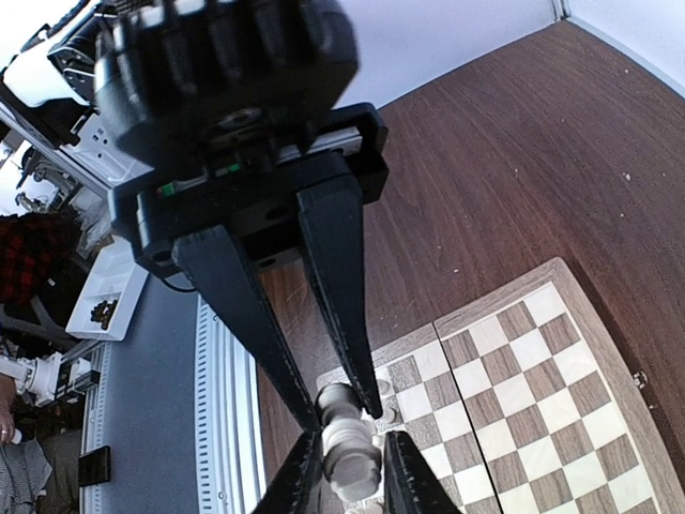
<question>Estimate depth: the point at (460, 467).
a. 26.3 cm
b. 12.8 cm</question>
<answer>a. 26.3 cm</answer>
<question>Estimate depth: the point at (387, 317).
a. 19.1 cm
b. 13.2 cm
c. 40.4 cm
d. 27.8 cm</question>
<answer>c. 40.4 cm</answer>
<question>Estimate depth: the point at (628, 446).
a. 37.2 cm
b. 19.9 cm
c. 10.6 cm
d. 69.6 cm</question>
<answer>b. 19.9 cm</answer>
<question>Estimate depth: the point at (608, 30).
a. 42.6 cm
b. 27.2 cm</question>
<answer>a. 42.6 cm</answer>
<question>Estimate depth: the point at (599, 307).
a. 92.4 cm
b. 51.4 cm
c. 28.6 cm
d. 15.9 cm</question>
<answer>c. 28.6 cm</answer>
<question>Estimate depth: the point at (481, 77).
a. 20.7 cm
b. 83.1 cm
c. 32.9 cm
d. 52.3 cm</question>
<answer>d. 52.3 cm</answer>
